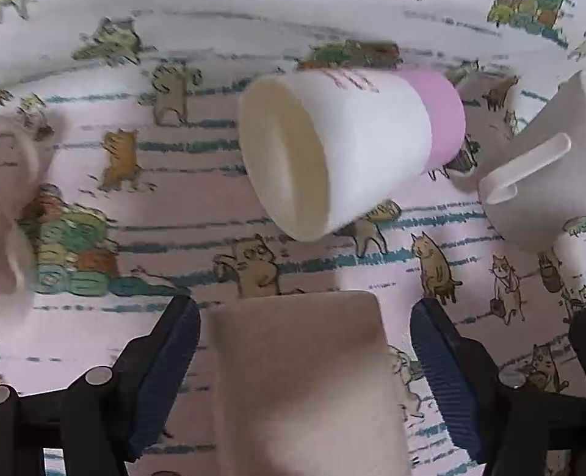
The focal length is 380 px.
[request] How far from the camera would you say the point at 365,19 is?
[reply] 17.2cm
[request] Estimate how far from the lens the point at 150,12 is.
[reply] 14.4cm
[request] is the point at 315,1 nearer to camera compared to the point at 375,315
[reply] no
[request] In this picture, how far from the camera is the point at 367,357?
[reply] 11.7cm
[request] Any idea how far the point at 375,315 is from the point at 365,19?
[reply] 15.0cm
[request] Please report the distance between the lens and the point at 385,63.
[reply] 21.6cm
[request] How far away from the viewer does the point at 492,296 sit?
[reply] 21.0cm
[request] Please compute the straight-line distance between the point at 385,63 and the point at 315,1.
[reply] 7.7cm
